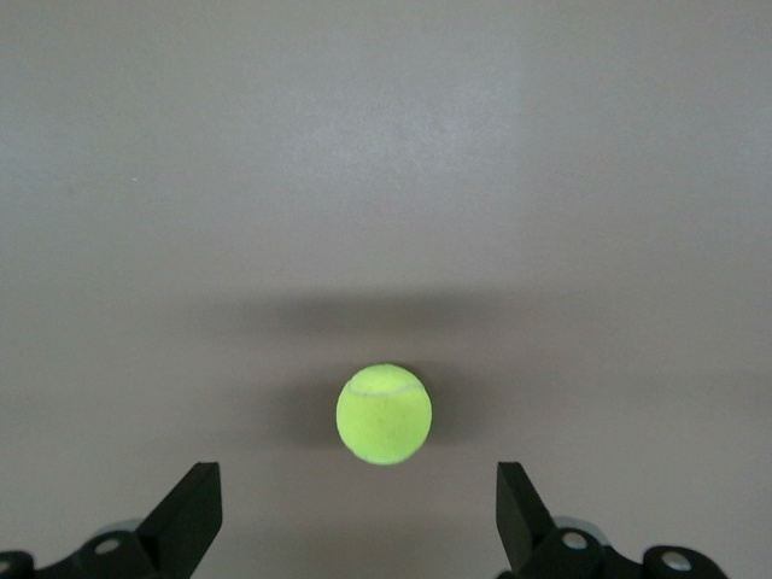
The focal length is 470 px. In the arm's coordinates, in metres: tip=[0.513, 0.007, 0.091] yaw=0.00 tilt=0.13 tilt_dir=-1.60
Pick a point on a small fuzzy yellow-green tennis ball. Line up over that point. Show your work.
Small fuzzy yellow-green tennis ball: at (384, 404)
Where the gripper would land: (373, 356)
Offset right in the image ~ 0.007 m
Offset up in the image ~ -0.013 m
Image right, in the arm's axes = (cos(yaw), sin(yaw)) = (cos(0.00), sin(0.00)) = (1.000, 0.000)
Image up, in the arm's axes = (-sin(yaw), cos(yaw)) = (0.000, 1.000)
Move = offset right * image right + offset up * image up = 0.007 * (1.000, 0.000) + (-0.013) * (0.000, 1.000) = (0.007, -0.013) m
Goal = tip + move = (0.513, 0.007) + (0.007, -0.013) = (0.520, -0.006) m
Length of the move = sqrt(0.007**2 + (-0.013)**2) = 0.015 m
Already lined up (within 0.02 m)? 0.015 < 0.02, so yes
